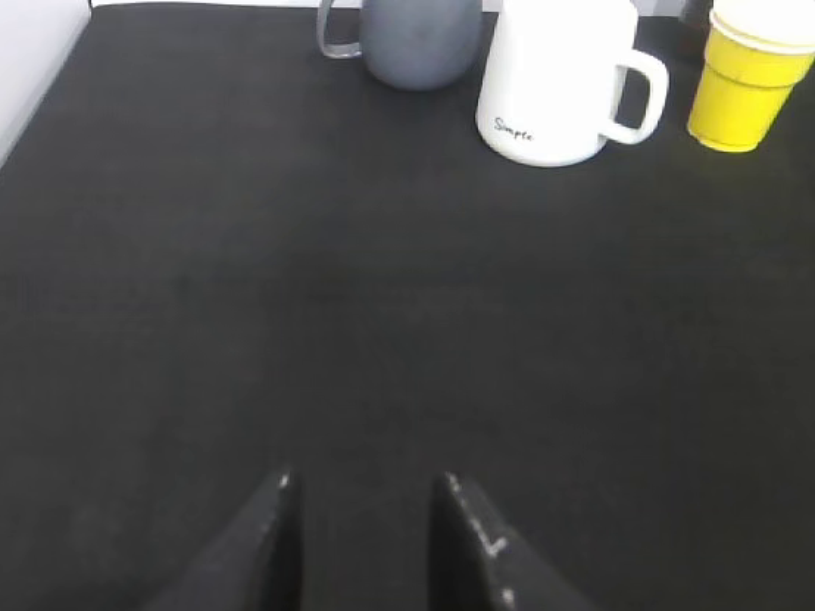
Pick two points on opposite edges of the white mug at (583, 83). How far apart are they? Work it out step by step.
Physical size: about 10.5 cm
Opposite edges: (483, 83), (667, 83)
Size in the image = 667 - 483 = 184 px
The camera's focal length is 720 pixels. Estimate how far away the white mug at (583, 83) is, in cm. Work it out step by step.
Depth = focal length * physical size / size in the image = 720 * 10.5 / 184 = 41.1 cm
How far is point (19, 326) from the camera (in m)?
0.373
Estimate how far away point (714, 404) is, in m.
0.345
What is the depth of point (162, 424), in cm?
33.4
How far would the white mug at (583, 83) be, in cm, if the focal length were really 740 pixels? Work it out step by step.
Depth = focal length * physical size / size in the image = 740 * 10.5 / 184 = 42.2 cm
